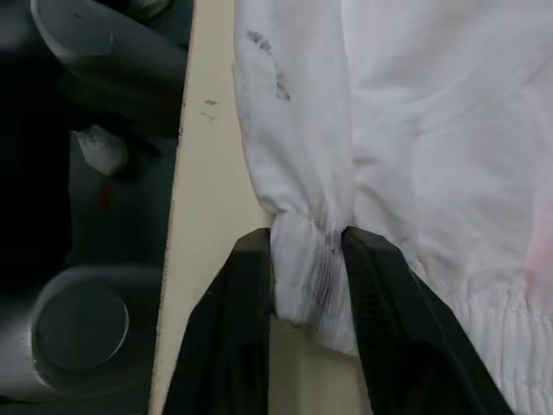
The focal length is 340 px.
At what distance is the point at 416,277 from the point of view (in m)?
0.071

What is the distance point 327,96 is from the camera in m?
0.107

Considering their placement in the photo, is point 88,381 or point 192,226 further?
point 88,381

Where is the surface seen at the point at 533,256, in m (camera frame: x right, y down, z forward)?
(0.076, 0.014, 0.099)

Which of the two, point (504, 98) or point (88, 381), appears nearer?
point (504, 98)

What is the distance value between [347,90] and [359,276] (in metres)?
0.062

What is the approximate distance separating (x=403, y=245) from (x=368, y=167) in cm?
2.6

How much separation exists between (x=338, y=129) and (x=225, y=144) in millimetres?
35

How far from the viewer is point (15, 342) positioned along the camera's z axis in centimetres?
20.9

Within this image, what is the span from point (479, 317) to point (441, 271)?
16 mm

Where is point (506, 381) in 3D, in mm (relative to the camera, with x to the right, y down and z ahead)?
(62, 46, 89)

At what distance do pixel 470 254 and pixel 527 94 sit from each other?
0.056 metres

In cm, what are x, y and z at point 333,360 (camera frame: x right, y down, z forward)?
(1.6, 4.1, 9.2)

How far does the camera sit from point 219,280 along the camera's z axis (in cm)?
7.2

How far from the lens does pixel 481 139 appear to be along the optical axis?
10.9 centimetres

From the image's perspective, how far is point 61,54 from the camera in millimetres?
258

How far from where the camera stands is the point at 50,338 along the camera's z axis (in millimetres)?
215

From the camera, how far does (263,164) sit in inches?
3.90

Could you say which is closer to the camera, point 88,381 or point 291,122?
point 291,122

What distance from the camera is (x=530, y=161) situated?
0.103m
